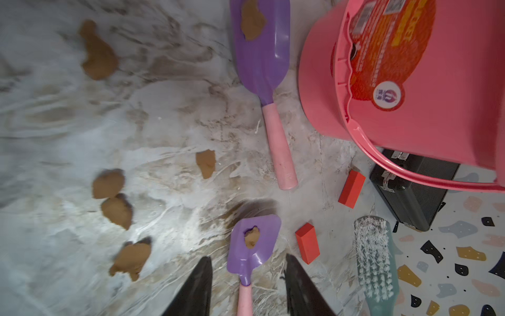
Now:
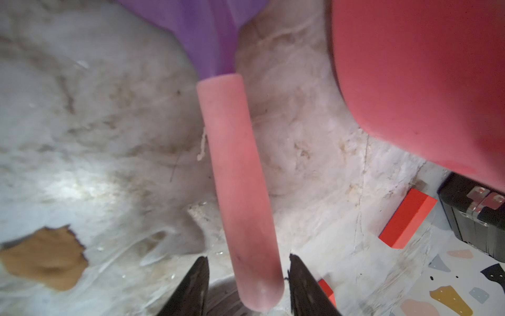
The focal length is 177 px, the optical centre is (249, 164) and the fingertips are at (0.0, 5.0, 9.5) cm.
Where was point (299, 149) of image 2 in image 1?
[290, 136]
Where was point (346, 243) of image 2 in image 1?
[318, 199]
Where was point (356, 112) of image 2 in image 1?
[312, 122]
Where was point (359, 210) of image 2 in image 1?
[322, 177]
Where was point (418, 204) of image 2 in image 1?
[354, 177]
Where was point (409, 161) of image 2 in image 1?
[344, 152]
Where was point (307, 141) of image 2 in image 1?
[293, 132]
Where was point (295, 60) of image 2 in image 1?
[288, 102]
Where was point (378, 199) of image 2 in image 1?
[332, 172]
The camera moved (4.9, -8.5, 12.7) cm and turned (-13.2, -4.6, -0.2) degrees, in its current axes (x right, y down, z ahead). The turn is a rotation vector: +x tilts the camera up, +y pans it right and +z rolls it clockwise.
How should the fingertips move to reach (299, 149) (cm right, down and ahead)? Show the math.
Match in image 1: (290, 136)
Lens distortion: small
Without the rotation = (290, 136) rotated by (13.2, 4.6, 0.2) degrees = (309, 91)
Parallax in y = 91 − 149 = -58 px
Pixels from centre = 91 − 164 = -73 px
Depth = (focal length × move down − pixels from centre × move ahead) / parallax = (177 × (-8.5) − (-73) × 12.7) / (-58) = (-1504.5 − (-927.1)) / (-58) = -577.4 / (-58) = 10.0 cm
Right of the camera = (x − centre x) × depth / focal length = (299 − 249) × 10.0 / 177 = 2.8 cm
Down from the camera = (y − centre y) × depth / focal length = (149 − 164) × 10.0 / 177 = -0.8 cm
Offset = (right, down, depth) − fingertips = (2.8, -0.8, 10.0) − (0.0, 5.0, 9.5) = (2.8, -5.8, 0.5) cm
Would the fingertips close on that exact spot? no
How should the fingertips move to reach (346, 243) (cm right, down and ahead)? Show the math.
Match in image 1: (318, 199)
Lens distortion: small
Without the rotation = (318, 199) rotated by (13.2, 4.6, 0.2) degrees = (333, 159)
Parallax in y = 159 − 243 = -84 px
Pixels from centre = 159 − 164 = -5 px
Depth = (focal length × move down − pixels from centre × move ahead) / parallax = (177 × (-8.5) − (-5) × 12.7) / (-84) = (-1504.5 − (-63.5)) / (-84) = -1441 / (-84) = 17.2 cm
Right of the camera ≈ 9.4 cm
Down from the camera ≈ 7.1 cm
Offset = (right, down, depth) − fingertips = (9.4, 7.1, 17.2) − (0.0, 5.0, 9.5) = (9.4, 2.1, 7.7) cm
Would the fingertips close on that exact spot? no
